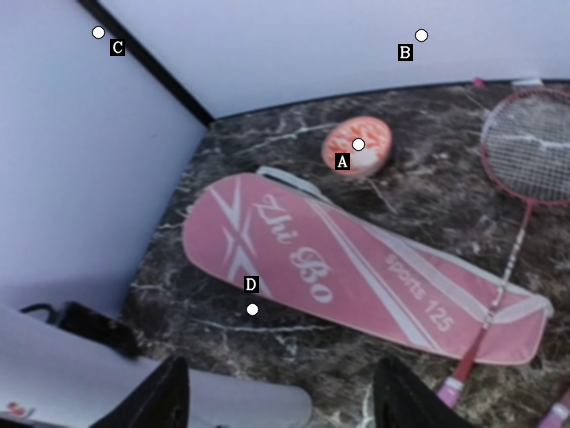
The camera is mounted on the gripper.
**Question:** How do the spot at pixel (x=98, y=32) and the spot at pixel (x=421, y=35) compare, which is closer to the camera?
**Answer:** the spot at pixel (x=421, y=35)

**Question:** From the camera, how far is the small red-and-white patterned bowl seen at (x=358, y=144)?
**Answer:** approx. 53.3 centimeters

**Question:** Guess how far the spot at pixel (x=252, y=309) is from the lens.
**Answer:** approx. 50.2 centimeters

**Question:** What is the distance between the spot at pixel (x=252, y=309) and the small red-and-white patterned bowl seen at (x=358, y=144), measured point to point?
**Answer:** approx. 32.7 centimeters

